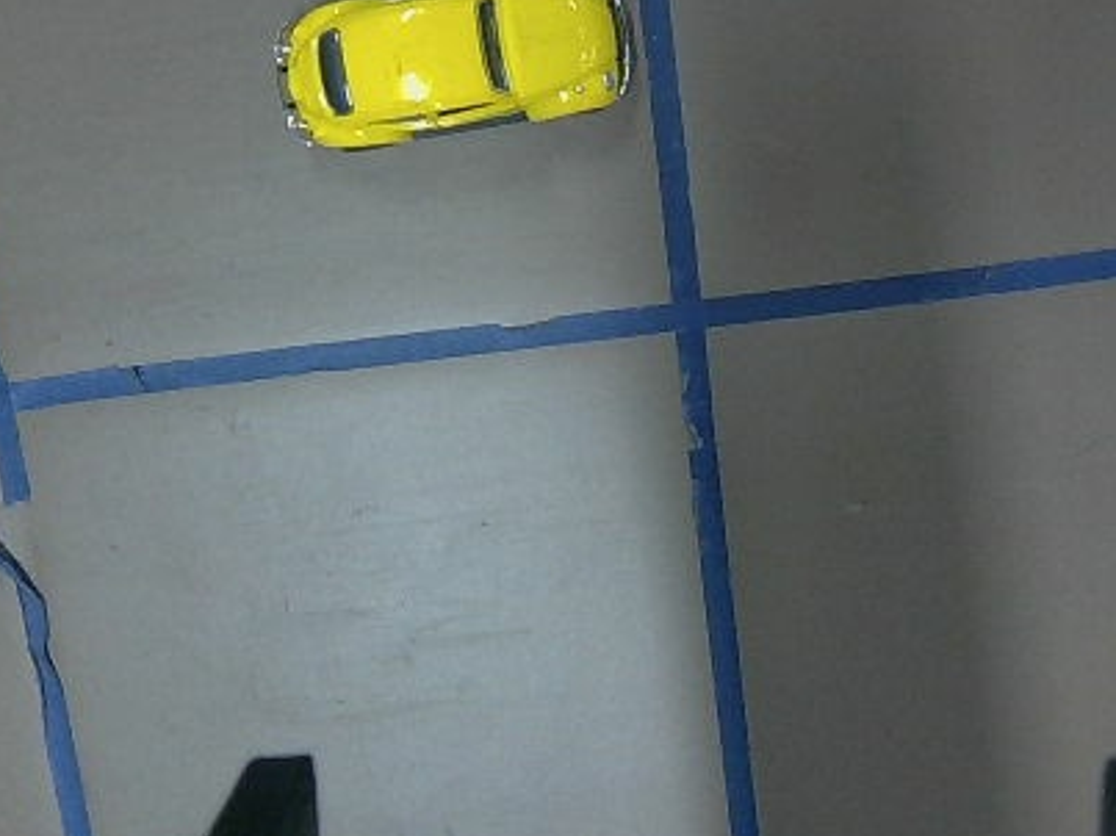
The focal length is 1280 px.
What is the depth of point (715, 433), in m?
0.44
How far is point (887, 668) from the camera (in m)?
0.46
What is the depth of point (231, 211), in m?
0.44
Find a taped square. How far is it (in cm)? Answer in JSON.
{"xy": [372, 629], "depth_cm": 45.7}
